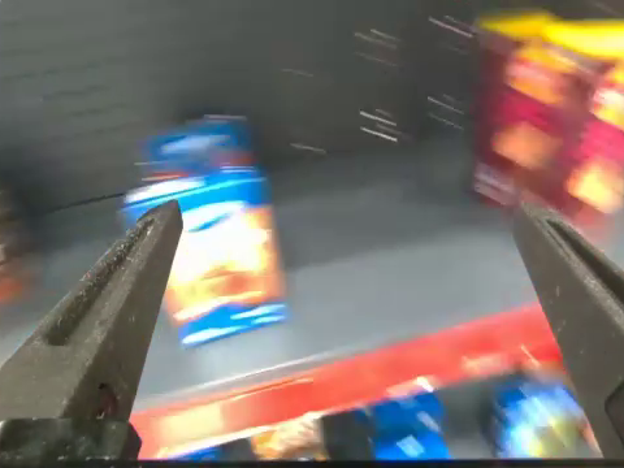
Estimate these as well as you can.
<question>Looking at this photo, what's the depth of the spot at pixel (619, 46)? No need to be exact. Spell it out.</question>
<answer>Thirty-four centimetres.</answer>
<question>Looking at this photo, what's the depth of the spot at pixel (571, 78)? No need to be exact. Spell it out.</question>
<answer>Thirty-seven centimetres.</answer>
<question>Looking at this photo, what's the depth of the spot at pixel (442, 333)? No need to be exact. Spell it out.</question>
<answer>Thirty-seven centimetres.</answer>
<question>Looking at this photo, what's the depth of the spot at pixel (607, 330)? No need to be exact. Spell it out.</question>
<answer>Eight centimetres.</answer>
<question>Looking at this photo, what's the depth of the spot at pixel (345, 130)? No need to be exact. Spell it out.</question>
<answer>Fifty-eight centimetres.</answer>
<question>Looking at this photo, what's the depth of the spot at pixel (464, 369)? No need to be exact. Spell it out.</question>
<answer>Thirty-eight centimetres.</answer>
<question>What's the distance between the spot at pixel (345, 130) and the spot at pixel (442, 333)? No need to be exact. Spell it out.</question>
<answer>Thirty-one centimetres.</answer>
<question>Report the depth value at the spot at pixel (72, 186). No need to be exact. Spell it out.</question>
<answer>Fifty-three centimetres.</answer>
